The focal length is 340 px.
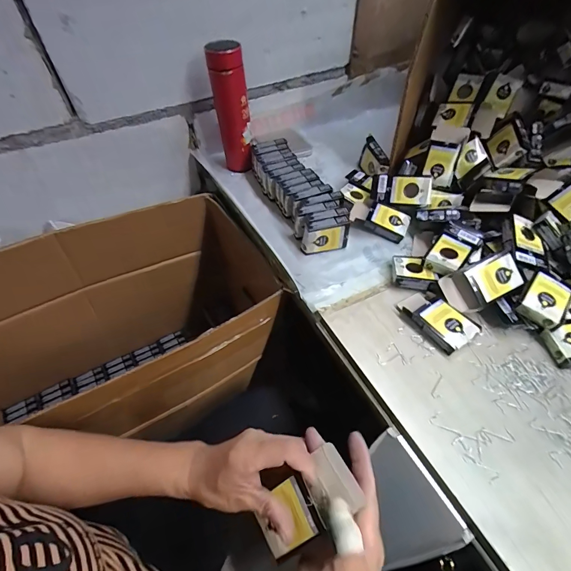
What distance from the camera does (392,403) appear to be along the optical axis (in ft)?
1.334

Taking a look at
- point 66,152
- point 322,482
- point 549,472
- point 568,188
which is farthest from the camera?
point 66,152

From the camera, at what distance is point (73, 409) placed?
0.430 meters

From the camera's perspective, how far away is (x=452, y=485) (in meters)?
0.347

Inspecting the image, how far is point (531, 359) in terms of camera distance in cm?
44.2

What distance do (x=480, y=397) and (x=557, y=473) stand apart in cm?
9.5

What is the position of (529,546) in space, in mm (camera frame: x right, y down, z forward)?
(224, 240, 314)

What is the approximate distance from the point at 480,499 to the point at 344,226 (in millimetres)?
386

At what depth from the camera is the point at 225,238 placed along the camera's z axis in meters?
0.820

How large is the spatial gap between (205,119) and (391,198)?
43.4cm

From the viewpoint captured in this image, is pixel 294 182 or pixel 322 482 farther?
pixel 294 182

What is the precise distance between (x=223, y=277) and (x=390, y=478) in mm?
624

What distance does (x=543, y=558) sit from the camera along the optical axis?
1.008ft

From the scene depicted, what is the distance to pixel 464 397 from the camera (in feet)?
1.343

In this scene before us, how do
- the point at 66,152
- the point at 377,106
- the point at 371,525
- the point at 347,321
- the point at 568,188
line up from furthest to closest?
the point at 377,106 > the point at 66,152 > the point at 568,188 > the point at 347,321 > the point at 371,525

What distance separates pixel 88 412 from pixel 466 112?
0.798 metres

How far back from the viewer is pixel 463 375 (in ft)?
1.402

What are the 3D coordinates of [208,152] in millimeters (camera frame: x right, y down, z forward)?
(-178, -306, 787)

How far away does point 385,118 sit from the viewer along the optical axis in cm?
98.8

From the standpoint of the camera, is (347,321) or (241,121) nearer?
(347,321)

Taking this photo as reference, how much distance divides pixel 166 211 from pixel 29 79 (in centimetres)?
28.9

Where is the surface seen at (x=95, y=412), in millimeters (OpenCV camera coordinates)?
(-255, 170, 459)

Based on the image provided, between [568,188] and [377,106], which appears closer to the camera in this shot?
[568,188]
